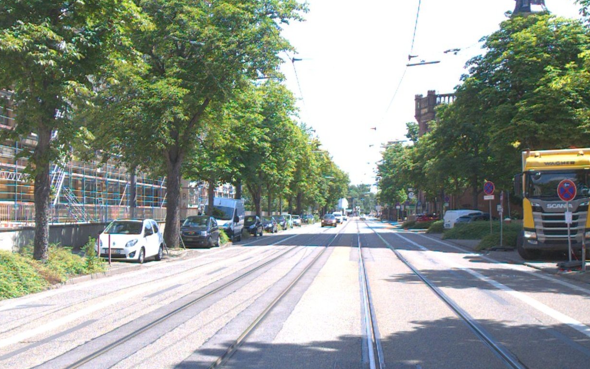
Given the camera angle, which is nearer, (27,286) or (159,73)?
(27,286)

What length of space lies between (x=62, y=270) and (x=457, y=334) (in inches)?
454

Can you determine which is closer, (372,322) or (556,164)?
(372,322)

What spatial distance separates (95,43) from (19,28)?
2.58 m

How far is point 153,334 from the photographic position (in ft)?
32.4

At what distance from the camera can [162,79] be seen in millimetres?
31965

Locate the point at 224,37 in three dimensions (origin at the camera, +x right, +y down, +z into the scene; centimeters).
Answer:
(-288, -568, 3168)

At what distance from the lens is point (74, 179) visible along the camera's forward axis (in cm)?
5803

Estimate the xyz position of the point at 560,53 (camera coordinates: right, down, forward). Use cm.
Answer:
(1205, -566, 3652)

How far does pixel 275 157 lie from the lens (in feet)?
211

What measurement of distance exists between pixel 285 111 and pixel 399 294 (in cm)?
4580

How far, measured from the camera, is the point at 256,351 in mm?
8743

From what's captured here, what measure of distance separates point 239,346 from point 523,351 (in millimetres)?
3211

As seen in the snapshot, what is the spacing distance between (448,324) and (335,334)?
6.43 feet

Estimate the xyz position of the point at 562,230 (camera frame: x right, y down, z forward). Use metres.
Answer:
(9.09, 1.52, 27.19)

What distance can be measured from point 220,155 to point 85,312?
103 feet

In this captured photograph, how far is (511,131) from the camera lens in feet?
117

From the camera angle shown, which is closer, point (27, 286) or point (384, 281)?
point (27, 286)

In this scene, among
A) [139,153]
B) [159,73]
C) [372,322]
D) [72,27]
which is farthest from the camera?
[159,73]

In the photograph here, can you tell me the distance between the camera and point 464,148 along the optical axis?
64.6 m

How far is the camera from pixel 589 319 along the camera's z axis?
1199 cm

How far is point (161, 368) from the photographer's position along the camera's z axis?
7.63 meters

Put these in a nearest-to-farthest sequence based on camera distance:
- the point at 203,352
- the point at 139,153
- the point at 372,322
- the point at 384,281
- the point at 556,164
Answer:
the point at 203,352
the point at 372,322
the point at 384,281
the point at 556,164
the point at 139,153
